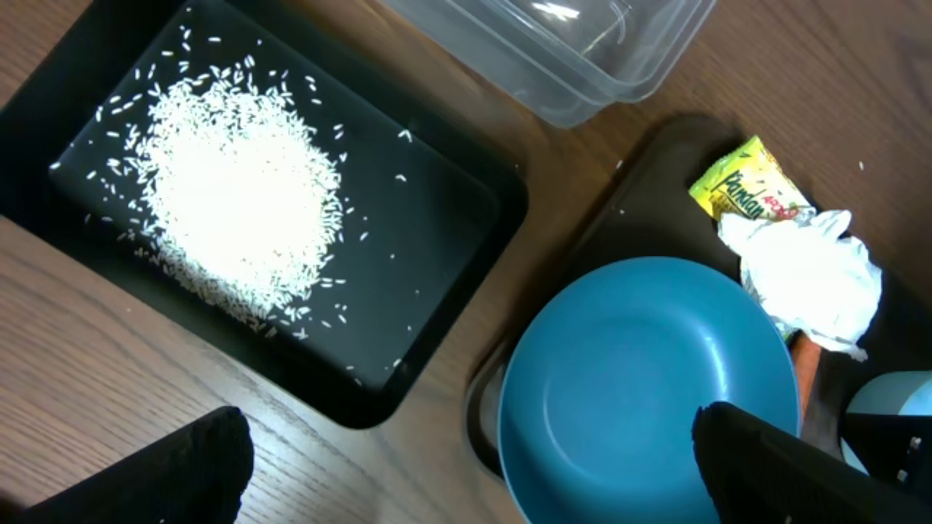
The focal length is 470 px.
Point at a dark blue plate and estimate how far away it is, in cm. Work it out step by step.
Position in the image: (651, 342)
Edge pixels: (502, 392), (795, 388)
Apparent span = √((795 − 502)² + (392 − 388)²) = 293 px
True span ≈ 19.2 cm
Depth = focal length × true span ÷ apparent span = 470 × 19.2 ÷ 293 = 30.8 cm
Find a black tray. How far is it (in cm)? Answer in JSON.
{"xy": [441, 219], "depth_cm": 32.5}
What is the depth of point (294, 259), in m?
0.310
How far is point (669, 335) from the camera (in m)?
0.341
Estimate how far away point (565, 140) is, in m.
0.340
